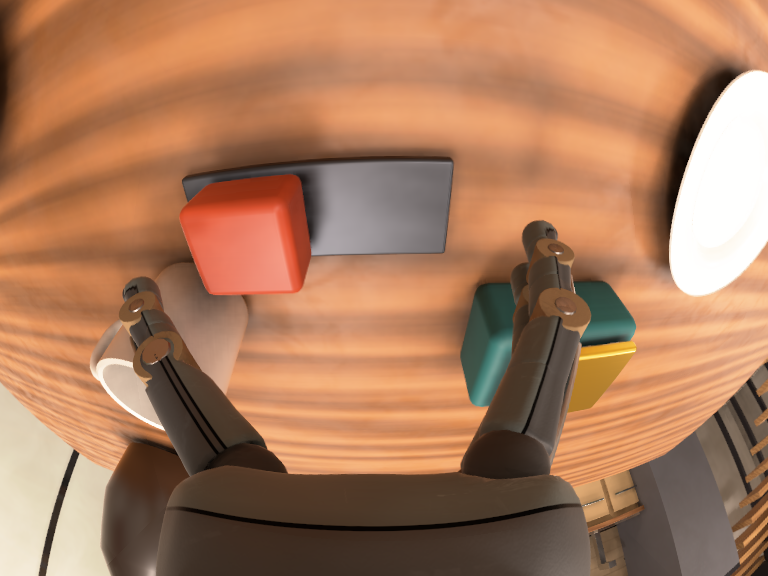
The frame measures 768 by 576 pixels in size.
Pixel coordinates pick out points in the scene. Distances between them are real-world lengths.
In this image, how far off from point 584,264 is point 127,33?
0.928 feet

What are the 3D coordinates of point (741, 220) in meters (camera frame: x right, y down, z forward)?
(0.290, -0.055, 0.140)

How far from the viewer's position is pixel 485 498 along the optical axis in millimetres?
36

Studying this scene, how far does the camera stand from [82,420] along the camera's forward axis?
36.8 centimetres

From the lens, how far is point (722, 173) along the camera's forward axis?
0.120 metres

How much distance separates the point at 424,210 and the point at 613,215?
116 millimetres

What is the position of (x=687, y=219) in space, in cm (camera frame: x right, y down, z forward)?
(18.5, -4.2, 13.2)

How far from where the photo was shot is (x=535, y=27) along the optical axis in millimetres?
94

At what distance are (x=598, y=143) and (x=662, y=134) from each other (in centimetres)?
4.9

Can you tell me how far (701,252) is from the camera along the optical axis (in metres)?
0.156

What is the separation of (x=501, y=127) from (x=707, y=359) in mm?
461

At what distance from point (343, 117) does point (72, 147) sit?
0.164 meters

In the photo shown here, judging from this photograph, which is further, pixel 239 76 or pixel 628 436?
pixel 628 436

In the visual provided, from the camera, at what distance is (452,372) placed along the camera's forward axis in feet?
0.785

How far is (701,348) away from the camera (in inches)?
10.15

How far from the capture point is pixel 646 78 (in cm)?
10.0

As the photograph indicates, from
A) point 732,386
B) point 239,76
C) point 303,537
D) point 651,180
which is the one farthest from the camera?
point 732,386

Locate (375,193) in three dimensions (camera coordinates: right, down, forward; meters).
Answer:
(-0.004, -0.042, 0.140)

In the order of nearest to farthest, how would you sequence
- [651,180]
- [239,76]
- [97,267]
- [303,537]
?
1. [303,537]
2. [239,76]
3. [651,180]
4. [97,267]

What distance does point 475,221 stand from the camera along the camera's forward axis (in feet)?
0.516

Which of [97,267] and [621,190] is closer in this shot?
[621,190]

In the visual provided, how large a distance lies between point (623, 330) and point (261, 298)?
215 mm

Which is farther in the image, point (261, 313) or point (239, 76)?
point (261, 313)
